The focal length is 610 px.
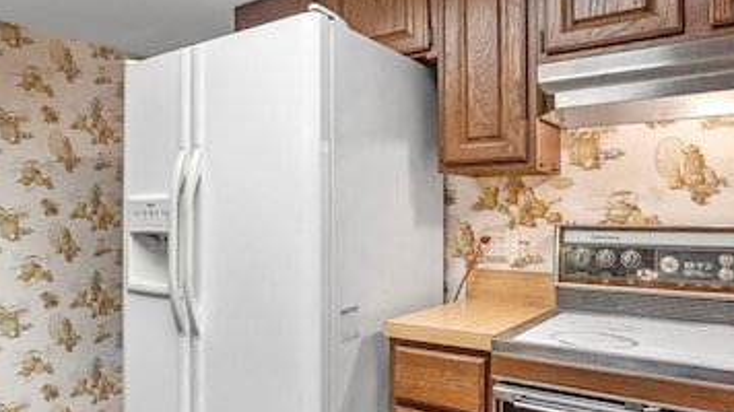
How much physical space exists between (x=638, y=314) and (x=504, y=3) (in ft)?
3.32

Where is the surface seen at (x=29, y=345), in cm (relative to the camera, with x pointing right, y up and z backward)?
(-165, -68, -275)

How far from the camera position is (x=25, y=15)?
2.58m

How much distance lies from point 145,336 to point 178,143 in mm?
668

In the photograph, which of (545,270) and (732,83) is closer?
(732,83)

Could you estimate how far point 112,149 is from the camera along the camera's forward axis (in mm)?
3201

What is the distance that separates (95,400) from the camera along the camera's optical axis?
3.06 metres

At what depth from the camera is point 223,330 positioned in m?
1.79

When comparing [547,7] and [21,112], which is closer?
[547,7]

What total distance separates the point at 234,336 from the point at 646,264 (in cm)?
124

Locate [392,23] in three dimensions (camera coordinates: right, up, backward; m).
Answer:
(0.07, 0.63, -2.17)

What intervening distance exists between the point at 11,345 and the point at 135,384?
3.69 ft

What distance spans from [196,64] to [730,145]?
1.59 m

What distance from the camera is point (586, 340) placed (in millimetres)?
1630

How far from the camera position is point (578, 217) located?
2179 millimetres

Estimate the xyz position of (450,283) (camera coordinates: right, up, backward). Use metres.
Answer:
(0.30, -0.29, -2.36)

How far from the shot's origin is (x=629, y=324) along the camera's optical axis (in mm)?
1865

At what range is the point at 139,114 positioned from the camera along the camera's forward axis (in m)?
2.01

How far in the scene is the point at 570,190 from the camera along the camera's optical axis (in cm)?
220

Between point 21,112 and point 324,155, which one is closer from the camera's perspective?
point 324,155

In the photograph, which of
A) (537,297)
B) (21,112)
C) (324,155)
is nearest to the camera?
(324,155)

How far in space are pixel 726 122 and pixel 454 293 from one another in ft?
3.18

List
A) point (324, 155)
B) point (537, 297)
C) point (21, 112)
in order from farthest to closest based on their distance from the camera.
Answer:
point (21, 112) → point (537, 297) → point (324, 155)
